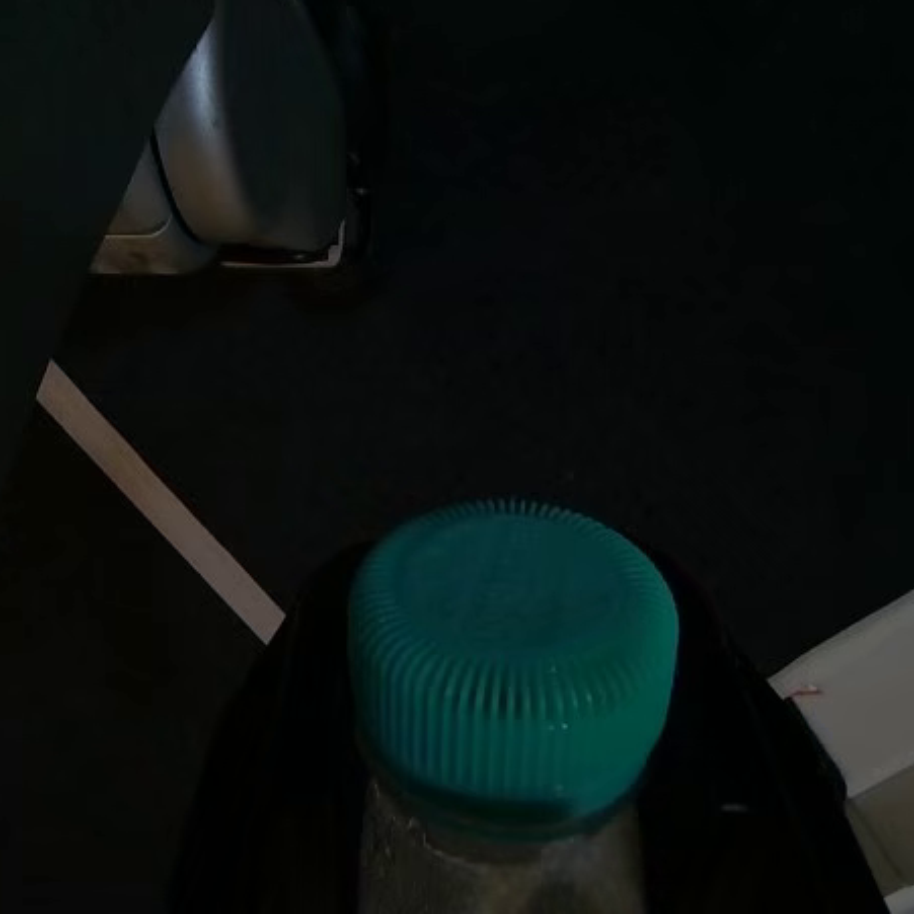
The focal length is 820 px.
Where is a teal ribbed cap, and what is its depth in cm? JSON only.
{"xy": [513, 629], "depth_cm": 6.5}
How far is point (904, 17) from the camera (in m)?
0.514
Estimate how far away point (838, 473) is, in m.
0.591
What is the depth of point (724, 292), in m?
0.563
